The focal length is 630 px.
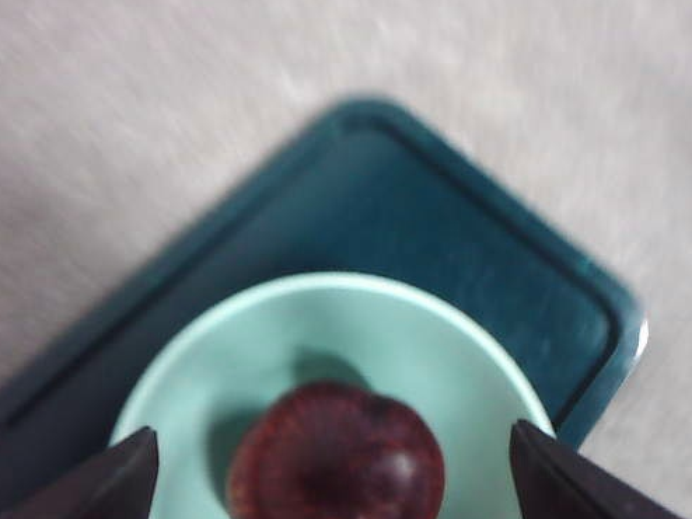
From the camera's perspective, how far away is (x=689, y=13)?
0.349 m

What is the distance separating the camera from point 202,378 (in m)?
0.200

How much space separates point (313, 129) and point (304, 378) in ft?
0.356

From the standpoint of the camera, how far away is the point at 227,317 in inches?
7.48

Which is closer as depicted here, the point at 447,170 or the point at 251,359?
the point at 251,359

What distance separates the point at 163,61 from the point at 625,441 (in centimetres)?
24.8

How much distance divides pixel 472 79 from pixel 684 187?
11.0 cm

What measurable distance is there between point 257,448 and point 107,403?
0.067 m

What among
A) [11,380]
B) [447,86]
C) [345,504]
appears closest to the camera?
[345,504]

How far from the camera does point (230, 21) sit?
29.8cm

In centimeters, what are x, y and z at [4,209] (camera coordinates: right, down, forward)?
(-13.1, -1.9, 24.5)

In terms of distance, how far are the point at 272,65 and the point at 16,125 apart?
11.0 cm

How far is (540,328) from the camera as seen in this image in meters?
0.256

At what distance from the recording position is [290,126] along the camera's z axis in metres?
0.280

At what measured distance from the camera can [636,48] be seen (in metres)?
0.332

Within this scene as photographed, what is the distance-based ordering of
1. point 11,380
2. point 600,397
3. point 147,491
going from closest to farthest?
point 147,491
point 11,380
point 600,397

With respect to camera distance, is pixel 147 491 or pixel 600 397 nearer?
pixel 147 491

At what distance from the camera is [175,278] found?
24.1cm

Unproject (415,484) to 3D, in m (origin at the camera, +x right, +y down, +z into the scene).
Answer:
(0.019, 0.063, 0.175)

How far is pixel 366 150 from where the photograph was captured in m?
0.277

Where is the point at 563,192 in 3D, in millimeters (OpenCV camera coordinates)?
(97, -30, 288)

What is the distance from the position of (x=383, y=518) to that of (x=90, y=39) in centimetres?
23.4

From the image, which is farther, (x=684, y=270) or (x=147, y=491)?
(x=684, y=270)
